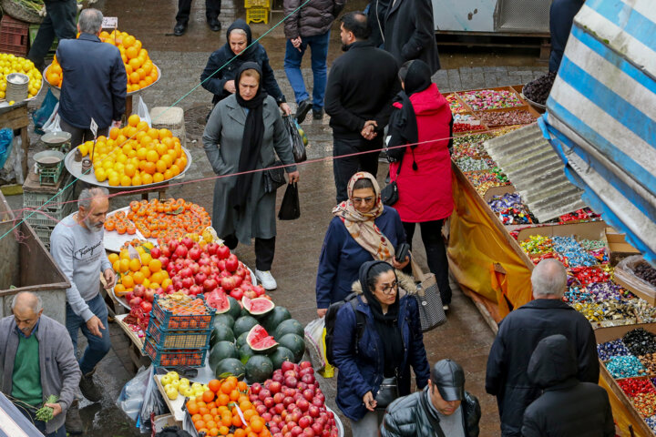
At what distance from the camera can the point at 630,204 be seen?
874 centimetres

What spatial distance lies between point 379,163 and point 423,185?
571 cm

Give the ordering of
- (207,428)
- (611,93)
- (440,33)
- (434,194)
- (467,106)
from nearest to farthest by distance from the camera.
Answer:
(611,93) < (207,428) < (434,194) < (467,106) < (440,33)

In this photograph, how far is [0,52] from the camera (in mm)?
23031

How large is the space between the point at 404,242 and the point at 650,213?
13.2ft

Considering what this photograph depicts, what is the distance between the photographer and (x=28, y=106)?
71.5 feet

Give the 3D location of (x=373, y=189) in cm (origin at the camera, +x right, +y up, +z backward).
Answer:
(31, 20, -1160)

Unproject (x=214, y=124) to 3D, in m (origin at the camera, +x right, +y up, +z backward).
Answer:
(-0.98, 0.82, -14.59)

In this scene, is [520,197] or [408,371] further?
[520,197]

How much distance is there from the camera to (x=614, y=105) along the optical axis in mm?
8615

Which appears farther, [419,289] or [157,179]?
[157,179]

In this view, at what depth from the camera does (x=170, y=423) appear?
11.3m

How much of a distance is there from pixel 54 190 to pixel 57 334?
5.14 metres

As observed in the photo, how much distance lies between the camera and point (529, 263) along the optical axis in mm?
13267

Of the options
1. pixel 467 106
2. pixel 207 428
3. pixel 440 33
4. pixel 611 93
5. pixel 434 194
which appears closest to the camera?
pixel 611 93

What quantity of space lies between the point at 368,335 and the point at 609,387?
2.15m

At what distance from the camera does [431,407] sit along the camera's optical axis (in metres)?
9.04

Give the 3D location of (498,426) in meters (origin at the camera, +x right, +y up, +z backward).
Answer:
(1.26, -1.54, -12.44)

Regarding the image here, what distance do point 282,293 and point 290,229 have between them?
2.07 m

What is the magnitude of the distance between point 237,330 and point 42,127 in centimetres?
712

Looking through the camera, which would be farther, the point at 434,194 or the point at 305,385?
the point at 434,194

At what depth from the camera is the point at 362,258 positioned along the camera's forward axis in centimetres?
1181

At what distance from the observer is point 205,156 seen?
2008cm
